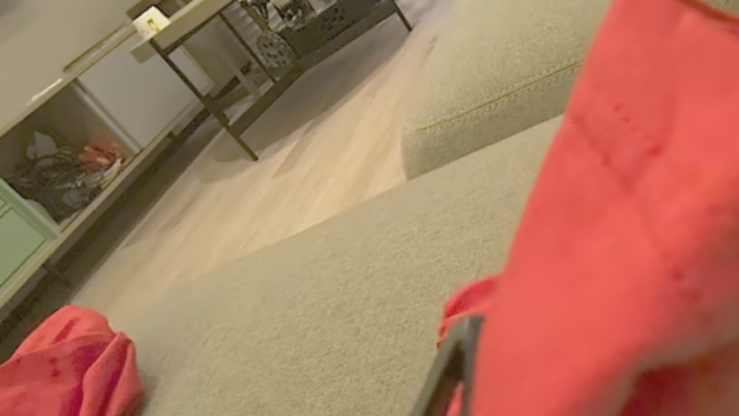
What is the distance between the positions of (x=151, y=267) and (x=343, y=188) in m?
0.733

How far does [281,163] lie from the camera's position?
2004 mm

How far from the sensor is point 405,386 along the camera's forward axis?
0.266m

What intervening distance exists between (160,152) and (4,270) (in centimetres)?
96.2

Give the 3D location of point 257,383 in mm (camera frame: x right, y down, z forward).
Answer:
(-52, 84, 343)

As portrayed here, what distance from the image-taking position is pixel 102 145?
8.560ft

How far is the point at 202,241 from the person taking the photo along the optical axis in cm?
191.5

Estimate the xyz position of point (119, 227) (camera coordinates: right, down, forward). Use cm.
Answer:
(-86.7, 7.1, 262.3)

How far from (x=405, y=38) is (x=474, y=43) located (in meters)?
1.667

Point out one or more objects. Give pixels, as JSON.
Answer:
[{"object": "red cloth", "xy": [714, 277]}]

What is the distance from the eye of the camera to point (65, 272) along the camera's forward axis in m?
2.603

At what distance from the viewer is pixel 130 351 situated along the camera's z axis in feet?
1.401

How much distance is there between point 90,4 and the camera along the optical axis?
2969mm

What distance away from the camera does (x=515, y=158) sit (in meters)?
0.366

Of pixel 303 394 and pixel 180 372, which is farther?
pixel 180 372

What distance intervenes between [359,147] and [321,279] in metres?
1.323
